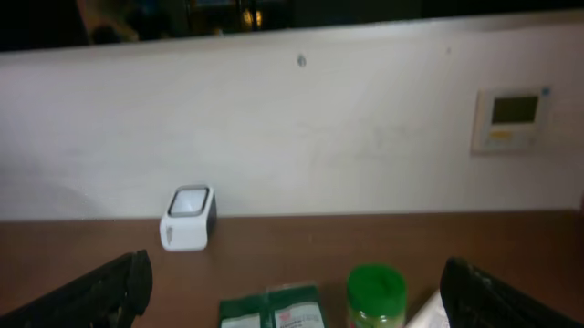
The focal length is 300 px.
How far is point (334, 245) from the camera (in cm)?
55.9
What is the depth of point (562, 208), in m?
0.634
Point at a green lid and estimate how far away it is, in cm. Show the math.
Pixel: (376, 282)
Edge pixels: (347, 290), (406, 290)
Size in pixels = 406 - 347 = 59 px
Real size ≈ 6.4 cm
Distance from the camera = focal length · real size / size in pixels = 300 · 6.4 / 59 = 32.5 cm
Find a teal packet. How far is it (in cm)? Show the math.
Pixel: (286, 308)
Edge pixels: (220, 306), (320, 306)
Size in pixels = 320 - 220 = 100 px
Real size ≈ 14.4 cm
Distance from the camera = focal length · real size / size in pixels = 300 · 14.4 / 100 = 43.2 cm
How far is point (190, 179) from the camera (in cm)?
67.6
